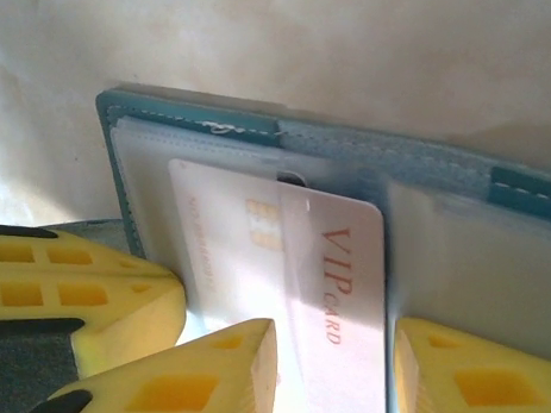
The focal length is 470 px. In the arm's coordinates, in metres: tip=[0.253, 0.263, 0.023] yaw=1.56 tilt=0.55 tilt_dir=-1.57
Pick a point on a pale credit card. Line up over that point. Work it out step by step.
Pale credit card: at (289, 254)
Where the gripper would land: (349, 323)
Offset right in the picture ≈ -0.014 m
Offset up in the picture ≈ 0.013 m
Picture right, in the arm's axes = (cos(yaw), sin(yaw)) = (cos(1.56), sin(1.56)) = (0.011, 1.000)
Picture up, in the arm's axes = (-sin(yaw), cos(yaw)) = (-1.000, 0.011)
Move = offset right × picture right + offset up × picture up = -0.014 × (0.011, 1.000) + 0.013 × (-1.000, 0.011) = (-0.013, -0.014) m
Goal = tip + move = (0.253, 0.263) + (-0.013, -0.014) = (0.240, 0.249) m
Distance to move = √((-0.013)² + (-0.014)²) = 0.019 m
Lined up already (within 0.02 m)? 0.019 < 0.02, so yes
